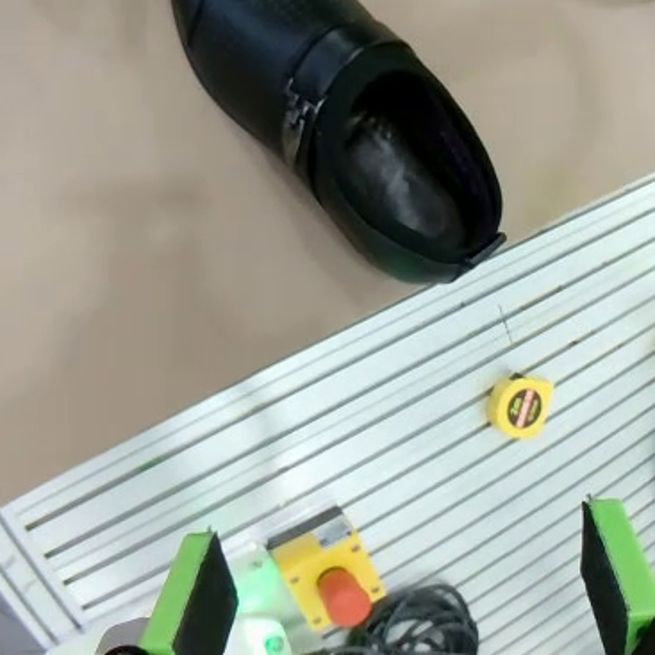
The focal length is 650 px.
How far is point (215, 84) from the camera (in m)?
0.33
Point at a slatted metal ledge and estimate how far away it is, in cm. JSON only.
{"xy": [413, 429], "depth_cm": 59.4}
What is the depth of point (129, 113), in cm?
32.8
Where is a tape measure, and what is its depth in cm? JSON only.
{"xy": [520, 406], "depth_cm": 60.6}
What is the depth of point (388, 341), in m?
0.57
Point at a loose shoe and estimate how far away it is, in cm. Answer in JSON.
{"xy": [343, 109], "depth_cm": 28.5}
